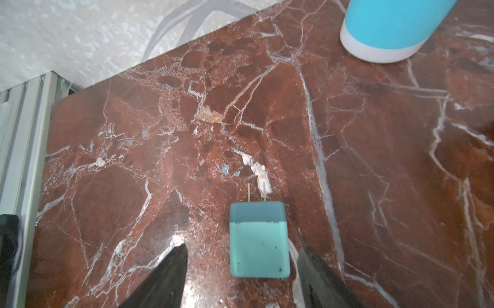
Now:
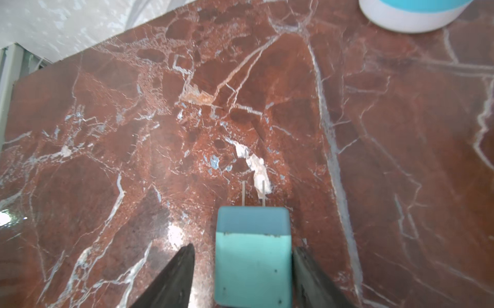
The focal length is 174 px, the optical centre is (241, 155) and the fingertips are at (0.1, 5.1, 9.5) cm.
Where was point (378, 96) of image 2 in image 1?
[356, 114]
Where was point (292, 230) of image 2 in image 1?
[288, 221]
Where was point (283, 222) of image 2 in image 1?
[280, 211]
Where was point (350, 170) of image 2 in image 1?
[334, 173]
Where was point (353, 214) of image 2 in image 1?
[336, 208]
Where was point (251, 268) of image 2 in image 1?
[257, 247]
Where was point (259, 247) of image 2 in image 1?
[263, 231]
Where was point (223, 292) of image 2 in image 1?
[237, 266]
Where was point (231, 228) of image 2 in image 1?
[241, 218]
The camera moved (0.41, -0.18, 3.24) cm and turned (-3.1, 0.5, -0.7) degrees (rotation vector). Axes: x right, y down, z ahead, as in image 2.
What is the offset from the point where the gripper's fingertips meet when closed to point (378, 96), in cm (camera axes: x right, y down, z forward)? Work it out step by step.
Same point in image 1: (356, 114)
Lens distortion: small
Corrected for the turn = (356, 114) rotated by (3.1, -0.5, 0.7) degrees = (356, 106)
Parallax in x = 356 − 378 = -22 px
Pixels from centre = 356 − 241 = 115 px
Depth = (focal length × move right − pixels from centre × move ahead) / parallax = (174 × 0.41 − 115 × 3.24) / (-22) = (71.34 − 372.6) / (-22) = -301.26 / (-22) = 13.7 cm
Right of the camera ≈ 10.9 cm
Down from the camera ≈ -4.3 cm
Offset = (right, down, depth) − fingertips = (10.9, -4.3, 13.7) − (0.1, 5.1, 9.5) = (10.8, -9.4, 4.2) cm
Between the fingers? no
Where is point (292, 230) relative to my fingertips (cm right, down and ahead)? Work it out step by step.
Same point in image 1: (288, 221)
Lens distortion: small
Corrected for the turn = (288, 221) rotated by (3.1, -0.5, 0.7) degrees = (285, 211)
Parallax in y = 211 − 230 = -19 px
Pixels from centre = 211 − 155 = 56 px
Depth = (focal length × move down − pixels from centre × move ahead) / parallax = (174 × (-0.18) − 56 × 3.24) / (-19) = (-31.32 − 181.44) / (-19) = -212.76 / (-19) = 11.2 cm
Right of the camera ≈ 3.3 cm
Down from the camera ≈ 4.5 cm
Offset = (right, down, depth) − fingertips = (3.3, 4.5, 11.2) − (0.1, 5.1, 9.5) = (3.2, -0.6, 1.7) cm
Between the fingers? no
